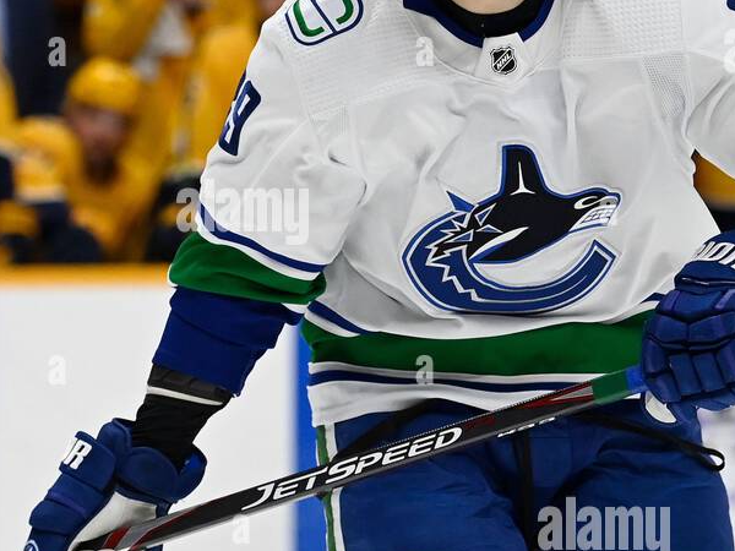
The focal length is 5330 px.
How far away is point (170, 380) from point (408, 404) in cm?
26

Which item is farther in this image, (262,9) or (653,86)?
(262,9)

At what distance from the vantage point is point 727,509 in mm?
5550

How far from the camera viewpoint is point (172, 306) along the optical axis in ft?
18.7

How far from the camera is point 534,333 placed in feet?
18.3

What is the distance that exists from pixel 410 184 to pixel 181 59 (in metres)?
6.90

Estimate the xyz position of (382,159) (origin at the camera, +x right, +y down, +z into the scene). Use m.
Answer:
(0.02, -0.12, 5.41)

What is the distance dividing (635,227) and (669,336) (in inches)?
14.9

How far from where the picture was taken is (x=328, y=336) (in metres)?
5.72

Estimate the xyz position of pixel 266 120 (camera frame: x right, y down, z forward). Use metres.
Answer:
(-0.10, -0.16, 5.48)

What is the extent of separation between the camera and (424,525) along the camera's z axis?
5339 mm

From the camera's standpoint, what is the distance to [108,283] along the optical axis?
36.4 feet

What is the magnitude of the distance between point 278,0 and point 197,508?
230 inches

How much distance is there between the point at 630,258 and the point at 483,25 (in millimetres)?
318

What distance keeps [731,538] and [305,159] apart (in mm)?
582

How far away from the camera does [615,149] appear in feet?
17.9

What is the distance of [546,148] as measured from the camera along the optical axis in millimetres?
5416

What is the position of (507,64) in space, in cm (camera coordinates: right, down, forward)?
(14, -21, 541)

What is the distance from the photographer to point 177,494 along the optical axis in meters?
5.73

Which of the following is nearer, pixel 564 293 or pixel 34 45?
pixel 564 293

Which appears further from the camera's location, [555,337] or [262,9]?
[262,9]
